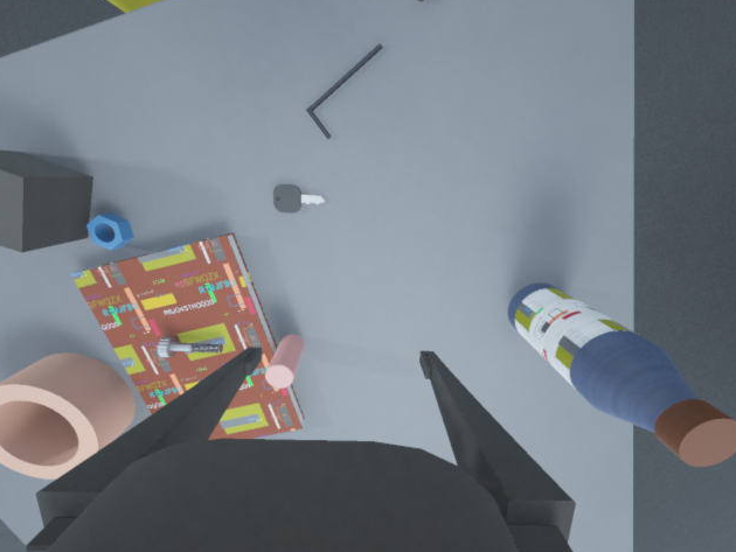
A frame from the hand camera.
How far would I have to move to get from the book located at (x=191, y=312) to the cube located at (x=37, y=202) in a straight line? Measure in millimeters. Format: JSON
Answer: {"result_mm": 127}
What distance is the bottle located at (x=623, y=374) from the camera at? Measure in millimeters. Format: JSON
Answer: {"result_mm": 175}
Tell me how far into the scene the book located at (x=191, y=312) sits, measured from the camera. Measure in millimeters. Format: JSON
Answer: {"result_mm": 272}
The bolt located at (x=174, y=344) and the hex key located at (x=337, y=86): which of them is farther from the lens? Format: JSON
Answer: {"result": "bolt"}
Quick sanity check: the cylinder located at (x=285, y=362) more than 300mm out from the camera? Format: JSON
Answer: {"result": false}
